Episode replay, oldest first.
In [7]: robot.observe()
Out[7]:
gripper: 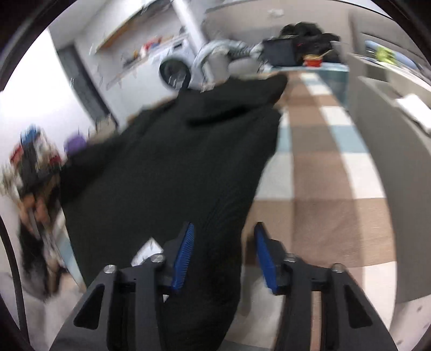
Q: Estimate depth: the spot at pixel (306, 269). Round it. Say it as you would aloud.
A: seven centimetres
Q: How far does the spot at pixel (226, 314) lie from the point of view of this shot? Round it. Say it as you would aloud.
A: eleven centimetres
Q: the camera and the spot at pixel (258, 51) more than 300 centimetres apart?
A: no
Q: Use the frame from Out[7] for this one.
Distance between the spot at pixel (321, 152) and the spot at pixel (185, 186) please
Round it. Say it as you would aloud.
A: nineteen centimetres
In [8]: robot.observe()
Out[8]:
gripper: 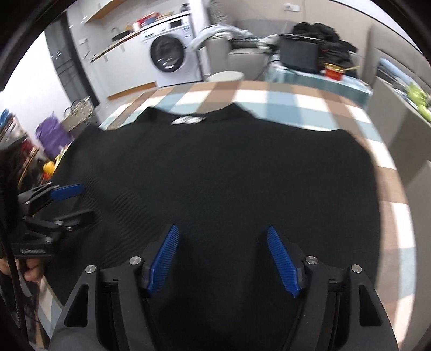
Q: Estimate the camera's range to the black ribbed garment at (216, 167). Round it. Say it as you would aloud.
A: eighteen centimetres
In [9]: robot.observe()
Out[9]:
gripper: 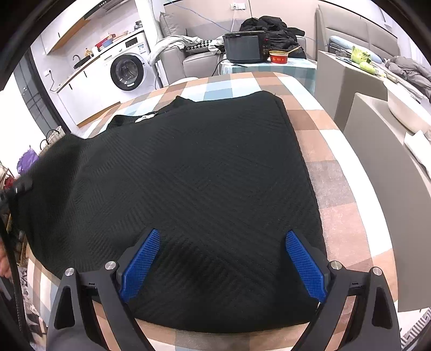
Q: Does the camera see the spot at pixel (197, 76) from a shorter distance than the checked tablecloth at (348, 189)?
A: no
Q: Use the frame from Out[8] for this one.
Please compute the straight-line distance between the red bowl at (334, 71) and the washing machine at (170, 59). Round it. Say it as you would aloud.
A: one hundred eighty-three centimetres
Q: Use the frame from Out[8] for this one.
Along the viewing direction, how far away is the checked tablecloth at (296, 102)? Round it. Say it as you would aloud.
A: twenty-nine centimetres
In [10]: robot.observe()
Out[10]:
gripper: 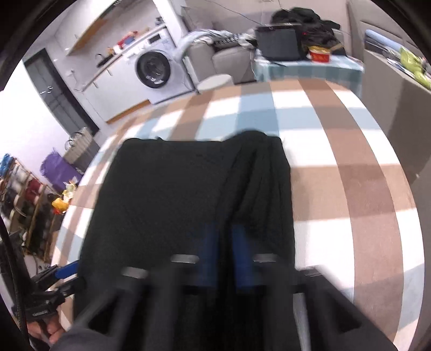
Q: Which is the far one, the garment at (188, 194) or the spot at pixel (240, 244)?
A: the garment at (188, 194)
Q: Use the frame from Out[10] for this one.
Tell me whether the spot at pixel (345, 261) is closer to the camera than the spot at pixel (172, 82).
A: yes
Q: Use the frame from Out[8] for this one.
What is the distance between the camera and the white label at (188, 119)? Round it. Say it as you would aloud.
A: twenty-seven centimetres
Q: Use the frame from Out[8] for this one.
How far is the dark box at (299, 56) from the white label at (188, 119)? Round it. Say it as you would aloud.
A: eighty-eight centimetres
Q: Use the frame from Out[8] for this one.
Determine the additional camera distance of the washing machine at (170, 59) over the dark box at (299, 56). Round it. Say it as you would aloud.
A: eighty-seven centimetres
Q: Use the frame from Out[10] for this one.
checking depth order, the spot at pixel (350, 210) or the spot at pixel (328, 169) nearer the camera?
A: the spot at pixel (350, 210)
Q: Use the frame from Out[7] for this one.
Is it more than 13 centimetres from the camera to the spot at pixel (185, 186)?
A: yes
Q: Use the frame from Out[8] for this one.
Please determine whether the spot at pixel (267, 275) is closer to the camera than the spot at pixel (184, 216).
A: yes
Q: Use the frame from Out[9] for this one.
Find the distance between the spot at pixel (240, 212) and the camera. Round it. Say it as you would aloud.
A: fifteen centimetres
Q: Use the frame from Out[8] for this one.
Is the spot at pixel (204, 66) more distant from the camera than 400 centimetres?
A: no
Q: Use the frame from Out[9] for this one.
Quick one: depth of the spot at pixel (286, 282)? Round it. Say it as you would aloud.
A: eleven centimetres
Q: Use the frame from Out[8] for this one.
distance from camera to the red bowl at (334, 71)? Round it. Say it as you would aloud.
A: sixty centimetres
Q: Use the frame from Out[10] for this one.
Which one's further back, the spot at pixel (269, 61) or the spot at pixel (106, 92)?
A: the spot at pixel (106, 92)
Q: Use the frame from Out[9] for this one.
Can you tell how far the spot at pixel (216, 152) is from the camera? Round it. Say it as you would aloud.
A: twenty centimetres
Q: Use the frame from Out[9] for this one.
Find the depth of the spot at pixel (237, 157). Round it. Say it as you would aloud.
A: nineteen centimetres
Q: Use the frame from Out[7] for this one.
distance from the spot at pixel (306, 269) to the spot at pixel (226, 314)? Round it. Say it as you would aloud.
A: nine centimetres
